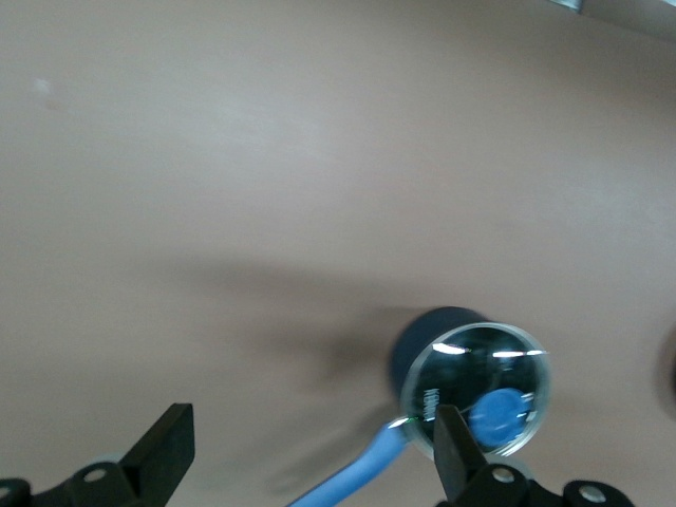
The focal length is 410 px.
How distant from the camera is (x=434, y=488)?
567 millimetres

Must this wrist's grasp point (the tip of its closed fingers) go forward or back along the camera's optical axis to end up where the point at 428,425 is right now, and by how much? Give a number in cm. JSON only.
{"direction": "forward", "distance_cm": 28.1}

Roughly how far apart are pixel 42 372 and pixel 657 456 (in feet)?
2.812

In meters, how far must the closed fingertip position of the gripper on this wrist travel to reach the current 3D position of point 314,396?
0.374

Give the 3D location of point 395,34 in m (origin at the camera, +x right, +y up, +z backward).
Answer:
(0.060, 0.249, -0.453)

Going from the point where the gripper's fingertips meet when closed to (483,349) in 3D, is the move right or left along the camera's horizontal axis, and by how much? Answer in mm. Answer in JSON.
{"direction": "right", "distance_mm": 160}

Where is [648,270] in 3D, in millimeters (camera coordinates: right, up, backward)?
(422, -18, -558)

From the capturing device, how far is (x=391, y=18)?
0.449 metres

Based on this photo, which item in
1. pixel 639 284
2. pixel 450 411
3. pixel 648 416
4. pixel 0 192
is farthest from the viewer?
pixel 648 416

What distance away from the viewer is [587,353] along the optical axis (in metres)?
0.569

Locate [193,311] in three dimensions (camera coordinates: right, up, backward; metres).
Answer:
(-0.172, -0.062, -0.477)

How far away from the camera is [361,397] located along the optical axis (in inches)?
20.85

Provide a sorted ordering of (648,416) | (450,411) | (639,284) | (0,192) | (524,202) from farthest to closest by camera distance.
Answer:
(648,416) > (639,284) > (524,202) > (0,192) > (450,411)

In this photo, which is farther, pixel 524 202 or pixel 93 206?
pixel 524 202

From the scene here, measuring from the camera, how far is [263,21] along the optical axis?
0.430 metres

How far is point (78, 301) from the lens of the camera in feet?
1.494

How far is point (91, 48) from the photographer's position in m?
0.412

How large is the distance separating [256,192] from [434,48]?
0.260 meters

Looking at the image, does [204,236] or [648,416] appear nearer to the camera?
[204,236]

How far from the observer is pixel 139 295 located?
0.464 meters

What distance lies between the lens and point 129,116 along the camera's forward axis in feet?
1.406

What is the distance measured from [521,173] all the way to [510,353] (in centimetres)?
22.2

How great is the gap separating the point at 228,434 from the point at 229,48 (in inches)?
17.80

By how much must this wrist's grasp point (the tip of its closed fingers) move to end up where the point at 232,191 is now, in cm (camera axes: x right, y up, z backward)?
(-11.1, 13.7, -29.4)

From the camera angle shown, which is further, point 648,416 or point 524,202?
point 648,416

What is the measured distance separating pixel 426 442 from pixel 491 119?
0.381m

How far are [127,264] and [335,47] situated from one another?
0.334 m
